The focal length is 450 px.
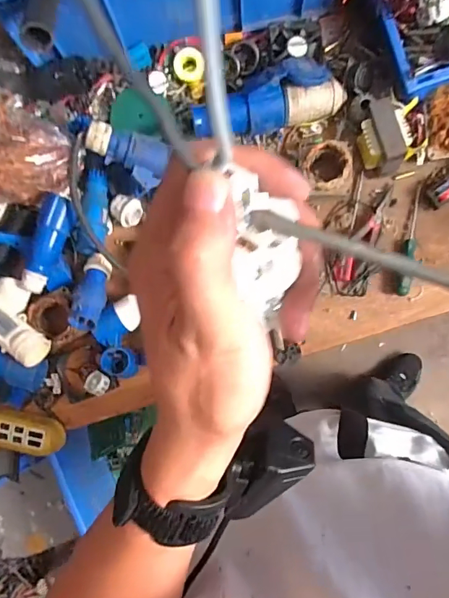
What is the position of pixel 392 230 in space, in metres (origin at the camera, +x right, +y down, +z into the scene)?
(0.268, -0.105, 0.733)

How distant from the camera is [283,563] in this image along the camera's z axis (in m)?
0.30

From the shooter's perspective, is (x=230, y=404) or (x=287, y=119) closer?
(x=230, y=404)

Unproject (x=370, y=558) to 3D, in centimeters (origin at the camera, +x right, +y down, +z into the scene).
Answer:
(10.0, 17.7, 28.8)

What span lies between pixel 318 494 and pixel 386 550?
2.86 inches

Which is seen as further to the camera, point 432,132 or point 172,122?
point 172,122

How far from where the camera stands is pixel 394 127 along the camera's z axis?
676 mm

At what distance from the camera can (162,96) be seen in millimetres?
752

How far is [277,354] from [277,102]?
0.37 metres

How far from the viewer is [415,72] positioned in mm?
674

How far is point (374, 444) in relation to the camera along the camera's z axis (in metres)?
0.47

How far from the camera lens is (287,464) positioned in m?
0.23

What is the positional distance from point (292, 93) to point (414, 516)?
586 mm

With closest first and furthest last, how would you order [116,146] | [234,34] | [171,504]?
[171,504], [116,146], [234,34]

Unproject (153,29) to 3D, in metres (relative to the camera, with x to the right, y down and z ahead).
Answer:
(-0.105, -0.393, 0.714)

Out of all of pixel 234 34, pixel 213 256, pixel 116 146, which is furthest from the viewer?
pixel 234 34

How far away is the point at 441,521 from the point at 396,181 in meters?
0.57

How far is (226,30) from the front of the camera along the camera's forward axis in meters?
0.74

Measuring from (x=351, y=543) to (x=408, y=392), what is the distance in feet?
3.66

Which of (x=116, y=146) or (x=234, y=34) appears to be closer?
(x=116, y=146)

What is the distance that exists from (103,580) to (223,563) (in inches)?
4.21

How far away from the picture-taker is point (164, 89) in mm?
748

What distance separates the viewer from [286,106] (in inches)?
27.40
